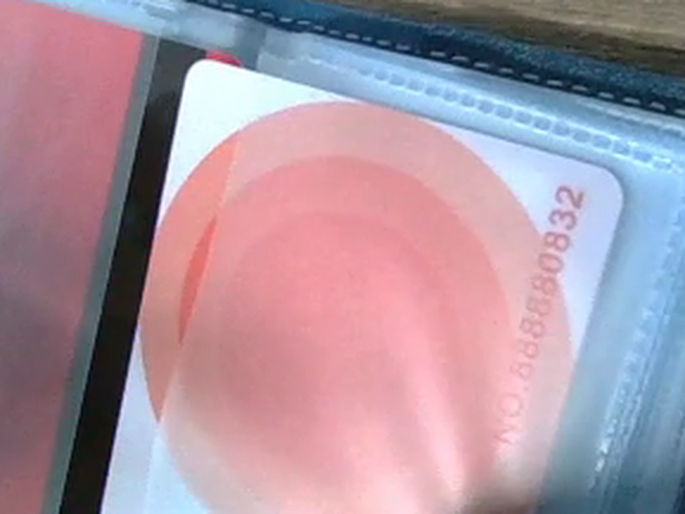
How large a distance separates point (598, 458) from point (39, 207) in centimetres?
8.7

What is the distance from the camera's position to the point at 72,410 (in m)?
0.130

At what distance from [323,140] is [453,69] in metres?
0.016

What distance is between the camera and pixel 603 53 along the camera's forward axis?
0.329 ft

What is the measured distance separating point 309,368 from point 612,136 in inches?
1.66

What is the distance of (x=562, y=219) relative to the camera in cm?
8.7

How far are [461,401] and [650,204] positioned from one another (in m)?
0.028

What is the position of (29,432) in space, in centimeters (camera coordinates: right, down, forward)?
(-4.4, 2.5, 13.5)

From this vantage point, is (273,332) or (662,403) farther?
(273,332)

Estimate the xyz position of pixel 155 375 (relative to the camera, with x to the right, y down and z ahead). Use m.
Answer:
(-0.023, 0.015, 0.118)

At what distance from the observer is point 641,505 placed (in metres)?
0.084

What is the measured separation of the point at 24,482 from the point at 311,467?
0.052 m

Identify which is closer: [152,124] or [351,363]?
[351,363]

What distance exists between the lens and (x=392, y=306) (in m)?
0.098

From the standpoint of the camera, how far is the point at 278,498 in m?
0.107

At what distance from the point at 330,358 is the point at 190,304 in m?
0.021

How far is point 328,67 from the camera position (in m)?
0.106

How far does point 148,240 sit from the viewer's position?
0.122m

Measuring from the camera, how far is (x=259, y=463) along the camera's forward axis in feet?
0.356

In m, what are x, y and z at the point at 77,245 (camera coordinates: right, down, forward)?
(-0.036, -0.001, 0.130)
